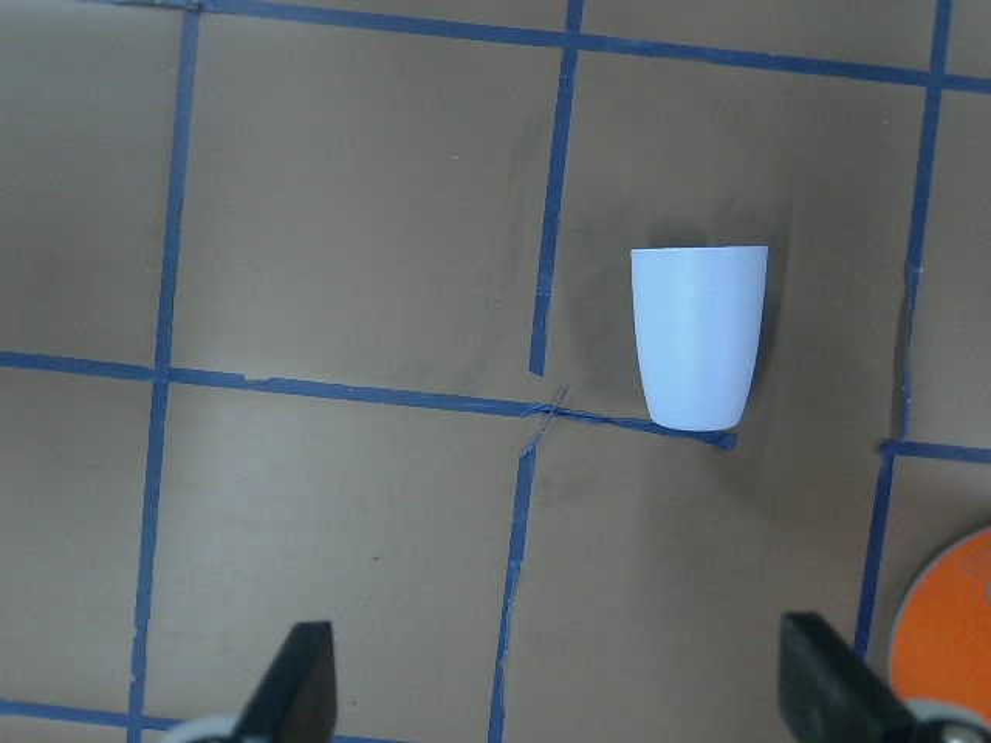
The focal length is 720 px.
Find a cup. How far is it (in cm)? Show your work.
Location: (697, 294)
Opposite edges: (699, 248), (699, 429)
Apparent size = 429 - 248 = 181 px
Real size ≈ 10.4 cm
Distance = focal length · real size / apparent size = 720 · 10.4 / 181 = 41.4 cm
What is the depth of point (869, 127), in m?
0.459
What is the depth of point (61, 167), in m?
0.460
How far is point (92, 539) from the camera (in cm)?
47.1
